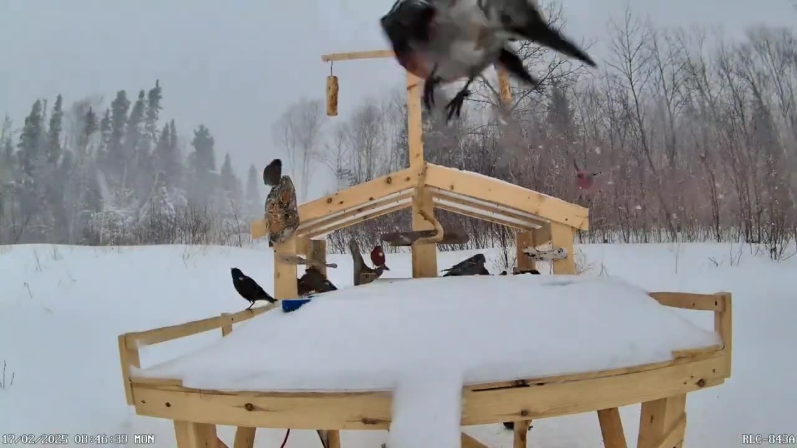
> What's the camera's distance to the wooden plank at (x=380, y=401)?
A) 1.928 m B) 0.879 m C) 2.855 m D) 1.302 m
D) 1.302 m
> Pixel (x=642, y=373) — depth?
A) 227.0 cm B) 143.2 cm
B) 143.2 cm
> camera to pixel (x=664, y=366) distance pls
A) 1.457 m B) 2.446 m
A) 1.457 m
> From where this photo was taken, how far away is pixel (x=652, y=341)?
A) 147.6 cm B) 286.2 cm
A) 147.6 cm
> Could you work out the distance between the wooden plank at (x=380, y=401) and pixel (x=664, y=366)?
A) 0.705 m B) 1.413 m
A) 0.705 m
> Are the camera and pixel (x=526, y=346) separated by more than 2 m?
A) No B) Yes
A) No
